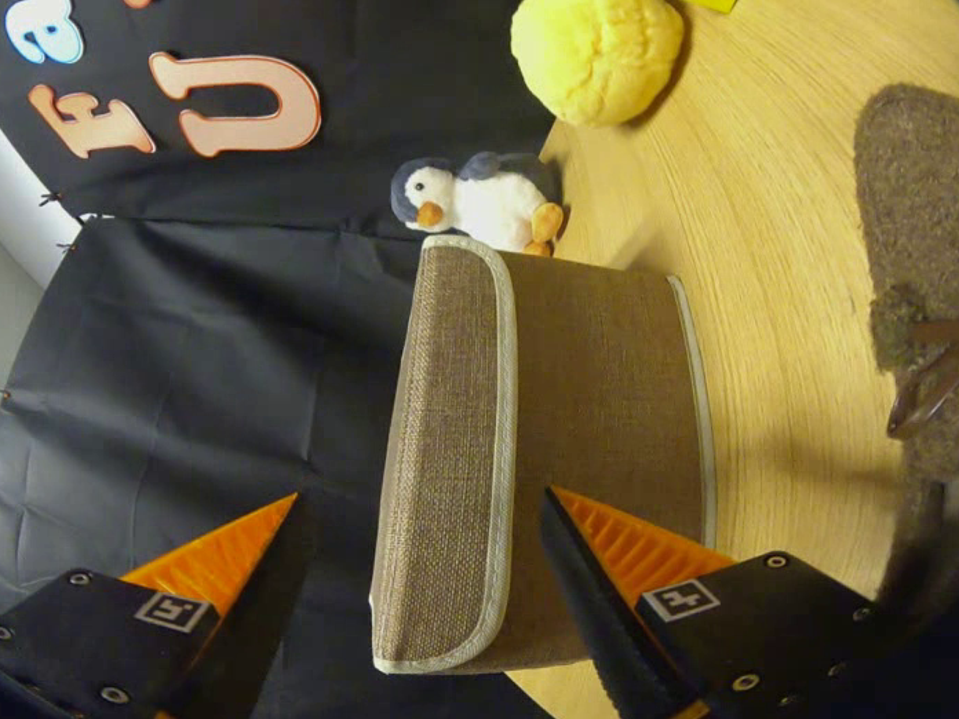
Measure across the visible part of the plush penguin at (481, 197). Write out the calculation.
Real size ≈ 20.0 cm
Edges: (391, 187), (559, 207)
Size in the image = √((559 − 391)² + (207 − 187)²) = 169 px
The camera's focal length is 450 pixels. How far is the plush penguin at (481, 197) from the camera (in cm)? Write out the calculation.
Distance from the camera = focal length × real size / size in the image = 450 × 20.0 / 169 = 53.3 cm
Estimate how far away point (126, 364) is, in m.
0.913
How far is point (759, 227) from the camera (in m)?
0.193
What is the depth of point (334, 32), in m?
0.534
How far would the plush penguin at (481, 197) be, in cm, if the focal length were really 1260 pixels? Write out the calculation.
Distance from the camera = focal length × real size / size in the image = 1260 × 20.0 / 169 = 149.1 cm
